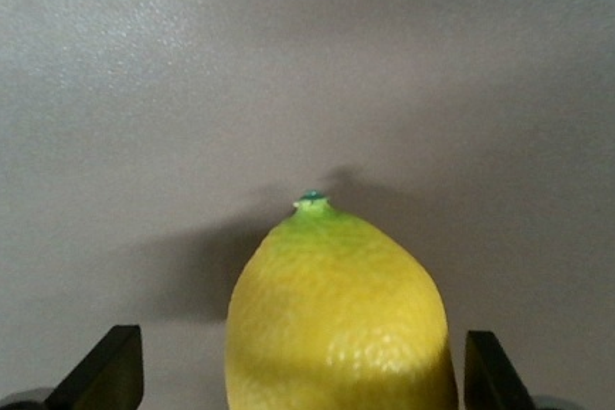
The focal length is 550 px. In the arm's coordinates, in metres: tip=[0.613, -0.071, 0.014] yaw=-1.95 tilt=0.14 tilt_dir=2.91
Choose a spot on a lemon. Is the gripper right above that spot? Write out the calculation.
Lemon: at (339, 373)
Going straight down, the gripper lands at: (304, 357)
Error right in the image ≈ 0.010 m
Error up in the image ≈ 0.023 m (as if seen from straight overhead; perspective puts the point's pixel below the landing spot)
Image right, in the arm's axes = (cos(yaw), sin(yaw)) = (cos(-1.95), sin(-1.95)) = (-0.370, -0.929)
Image up, in the arm's axes = (-sin(yaw), cos(yaw)) = (0.929, -0.370)
Move = error right · image right + error up · image up = 0.010 · (-0.370, -0.929) + 0.023 · (0.929, -0.370) = (0.018, -0.018) m
Target = tip + move = (0.613, -0.071) + (0.018, -0.018) = (0.631, -0.089) m
Distance to move = √(0.018² + (-0.018)²) = 0.025 m
Lined up (within 0.02 m)? 0.025 ≥ 0.02, so no
